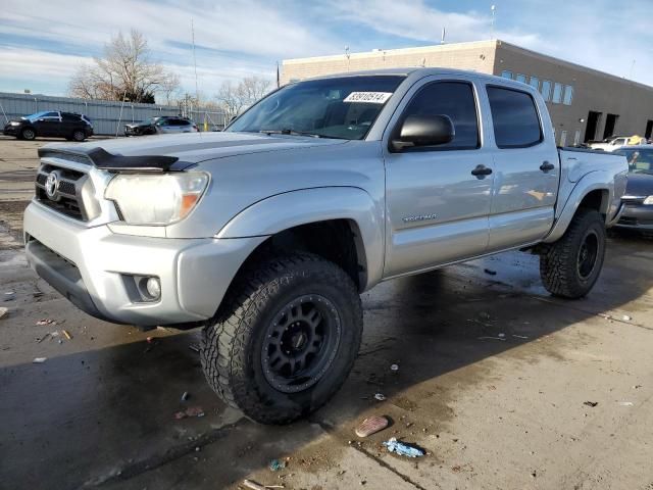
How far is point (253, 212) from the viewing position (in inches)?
98.3

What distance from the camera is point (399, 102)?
332 centimetres

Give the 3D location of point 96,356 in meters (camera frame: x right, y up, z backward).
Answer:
(-1.55, -0.75, -3.55)

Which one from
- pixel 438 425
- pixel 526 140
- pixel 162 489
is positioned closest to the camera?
pixel 162 489

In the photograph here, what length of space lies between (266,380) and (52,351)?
1810 mm

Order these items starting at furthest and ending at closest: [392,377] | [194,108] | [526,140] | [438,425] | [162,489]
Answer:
[194,108], [526,140], [392,377], [438,425], [162,489]

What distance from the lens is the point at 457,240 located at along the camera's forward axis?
3.68 m

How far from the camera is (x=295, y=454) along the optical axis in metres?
2.60

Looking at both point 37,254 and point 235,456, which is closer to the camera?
point 235,456

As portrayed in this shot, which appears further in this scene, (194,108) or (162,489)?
(194,108)

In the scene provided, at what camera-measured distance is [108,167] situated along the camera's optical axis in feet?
8.07

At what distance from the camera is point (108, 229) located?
247 centimetres

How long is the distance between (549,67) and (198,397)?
43.2 meters

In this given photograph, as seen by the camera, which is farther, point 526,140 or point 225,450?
point 526,140

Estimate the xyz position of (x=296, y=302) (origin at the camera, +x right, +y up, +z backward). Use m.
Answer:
(-0.16, -0.30, -2.72)

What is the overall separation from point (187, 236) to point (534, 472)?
6.51ft

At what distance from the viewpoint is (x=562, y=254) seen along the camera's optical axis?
16.6 feet

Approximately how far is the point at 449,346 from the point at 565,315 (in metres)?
1.53

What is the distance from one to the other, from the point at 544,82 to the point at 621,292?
3866 cm

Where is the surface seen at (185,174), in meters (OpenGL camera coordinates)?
(-0.64, 0.32, -2.41)

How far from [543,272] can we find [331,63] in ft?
146

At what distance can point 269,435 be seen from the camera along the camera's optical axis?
9.01 ft

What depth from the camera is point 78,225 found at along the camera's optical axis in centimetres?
262
